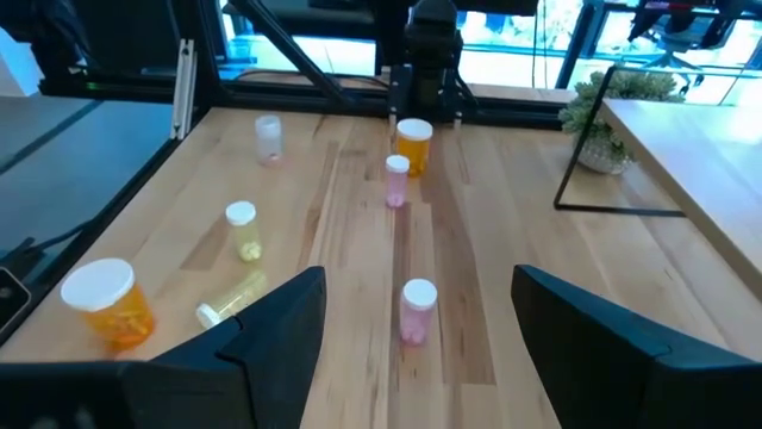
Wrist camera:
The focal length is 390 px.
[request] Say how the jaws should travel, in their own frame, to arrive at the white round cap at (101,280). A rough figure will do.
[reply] Left: 23 centimetres, down: 9 centimetres, forward: 15 centimetres
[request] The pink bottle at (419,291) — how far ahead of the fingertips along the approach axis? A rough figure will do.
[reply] 17 centimetres
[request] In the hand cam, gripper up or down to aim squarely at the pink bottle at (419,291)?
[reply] Down
